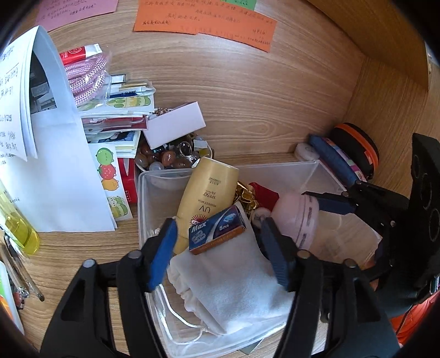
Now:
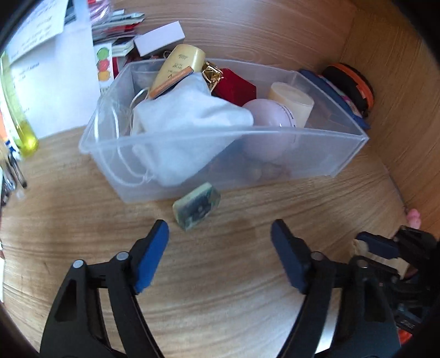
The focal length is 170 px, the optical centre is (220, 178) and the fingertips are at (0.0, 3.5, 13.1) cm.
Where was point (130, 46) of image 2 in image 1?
[138, 140]
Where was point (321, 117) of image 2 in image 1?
[340, 215]
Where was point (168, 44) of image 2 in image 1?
[186, 134]
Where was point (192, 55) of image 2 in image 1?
[224, 179]
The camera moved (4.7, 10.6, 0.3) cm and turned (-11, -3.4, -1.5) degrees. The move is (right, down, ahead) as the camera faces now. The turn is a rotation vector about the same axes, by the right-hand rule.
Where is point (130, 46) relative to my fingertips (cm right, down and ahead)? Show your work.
Same point in image 1: (138, 140)
Lens distortion: too large to triangulate
Estimated depth: about 15.5 cm
Right of the camera: about -12.4 cm
Down from the camera: about -18.3 cm
From the fingertips = (right, down, depth) - fingertips = (-12.4, -18.3, 15.5) - (0.0, 3.5, 13.1) = (-12.4, -21.8, 2.4) cm
Between the fingers? no
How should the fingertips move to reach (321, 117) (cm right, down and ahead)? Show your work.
Same point in image 1: (340, 215)
Lens distortion: too large to triangulate
Estimated depth: about 19.5 cm
Right of the camera: about 14.1 cm
Down from the camera: about -8.6 cm
From the fingertips = (right, down, depth) - fingertips = (14.1, -8.6, 19.5) - (0.0, 3.5, 13.1) = (14.1, -12.1, 6.4) cm
Between the fingers? no
